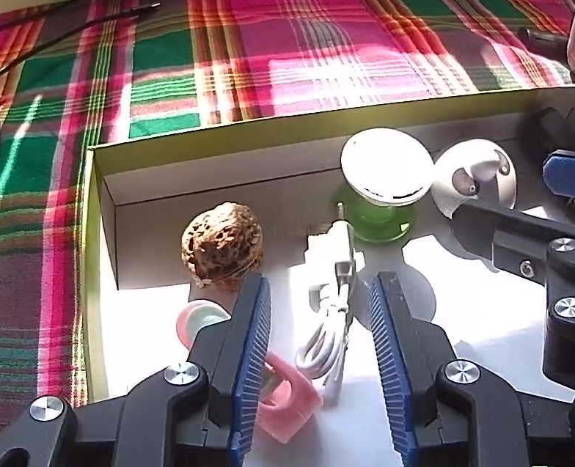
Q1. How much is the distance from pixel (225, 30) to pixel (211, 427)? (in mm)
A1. It comes to 240 mm.

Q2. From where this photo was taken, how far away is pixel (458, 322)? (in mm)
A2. Roughly 159 mm.

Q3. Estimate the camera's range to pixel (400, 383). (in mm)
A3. About 81 mm.

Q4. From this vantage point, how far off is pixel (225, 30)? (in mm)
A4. Close to 254 mm.

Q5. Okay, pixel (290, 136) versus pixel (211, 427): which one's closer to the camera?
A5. The closer one is pixel (211, 427).

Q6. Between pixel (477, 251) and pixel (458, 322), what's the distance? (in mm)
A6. It's about 31 mm.

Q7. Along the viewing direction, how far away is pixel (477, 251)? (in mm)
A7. Roughly 144 mm.

